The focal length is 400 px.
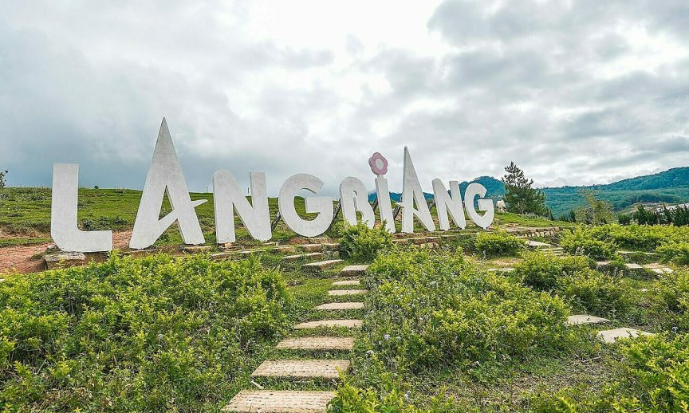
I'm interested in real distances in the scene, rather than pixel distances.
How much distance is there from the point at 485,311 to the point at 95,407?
3819 millimetres

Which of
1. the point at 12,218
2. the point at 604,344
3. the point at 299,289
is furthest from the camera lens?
the point at 12,218

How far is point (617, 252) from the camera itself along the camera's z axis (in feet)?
31.0

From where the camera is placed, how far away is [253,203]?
9.32m

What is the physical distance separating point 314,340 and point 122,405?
6.32ft

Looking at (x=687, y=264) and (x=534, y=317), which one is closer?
(x=534, y=317)

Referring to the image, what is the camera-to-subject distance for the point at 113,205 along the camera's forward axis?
14.4 metres

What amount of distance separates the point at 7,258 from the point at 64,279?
4487 mm

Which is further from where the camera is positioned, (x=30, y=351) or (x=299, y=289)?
(x=299, y=289)

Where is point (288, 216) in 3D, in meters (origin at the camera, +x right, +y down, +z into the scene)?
(-1.38, 0.25, 9.69)

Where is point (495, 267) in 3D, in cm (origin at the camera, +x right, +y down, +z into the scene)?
(301, 122, 808)

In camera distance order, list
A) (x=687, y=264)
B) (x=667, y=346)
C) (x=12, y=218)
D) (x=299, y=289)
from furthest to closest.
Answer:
(x=12, y=218)
(x=687, y=264)
(x=299, y=289)
(x=667, y=346)

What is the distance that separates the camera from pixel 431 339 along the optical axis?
4029 millimetres

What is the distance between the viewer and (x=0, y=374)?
3182mm

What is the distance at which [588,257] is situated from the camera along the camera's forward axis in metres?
7.65

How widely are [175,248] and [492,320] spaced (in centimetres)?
679

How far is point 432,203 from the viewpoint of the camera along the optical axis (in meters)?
14.2

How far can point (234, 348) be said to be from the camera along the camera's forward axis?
13.8 ft

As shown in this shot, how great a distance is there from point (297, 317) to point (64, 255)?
517 centimetres

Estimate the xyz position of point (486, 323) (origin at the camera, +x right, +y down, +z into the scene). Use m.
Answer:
(1.47, 1.22, 4.24)

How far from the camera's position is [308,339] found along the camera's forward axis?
455cm

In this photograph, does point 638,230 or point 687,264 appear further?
point 638,230

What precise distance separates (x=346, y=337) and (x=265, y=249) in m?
4.45
